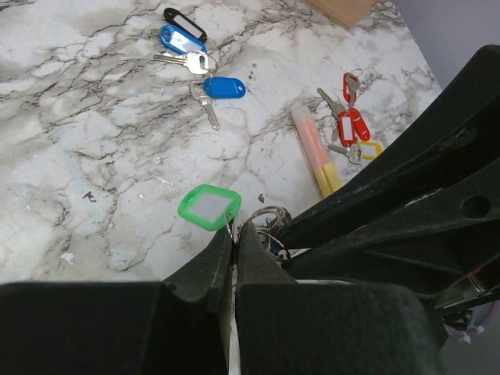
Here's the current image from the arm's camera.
Looking at the gripper camera image, is the blue key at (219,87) narrower than 1.9 inches?
Answer:
yes
In the picture, would the yellow tag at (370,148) be moved right or left to get to the blue key?
Answer:
left
Which way, up or down in the image, would the yellow tag have to slide to end up at the blue key?
Answer:
up
